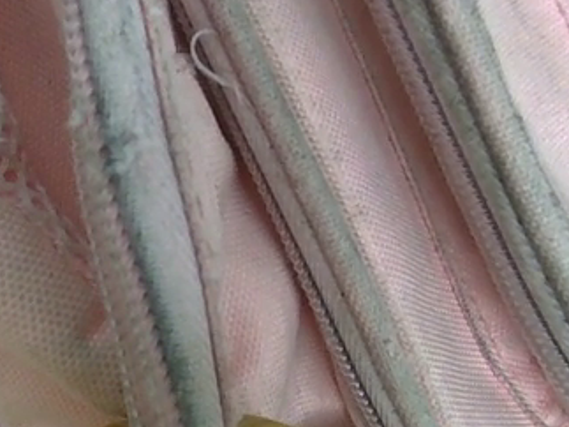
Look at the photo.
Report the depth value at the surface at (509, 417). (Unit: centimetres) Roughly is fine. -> About 14 cm from the camera.
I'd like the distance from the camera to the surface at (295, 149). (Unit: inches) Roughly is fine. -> About 5 in from the camera.
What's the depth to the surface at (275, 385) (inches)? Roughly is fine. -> Roughly 4 in.
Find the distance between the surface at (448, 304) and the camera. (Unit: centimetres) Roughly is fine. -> Its depth is about 13 cm.
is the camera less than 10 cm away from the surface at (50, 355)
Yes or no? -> Yes
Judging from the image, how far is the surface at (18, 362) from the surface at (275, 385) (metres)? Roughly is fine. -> Looks like 0.04 m.
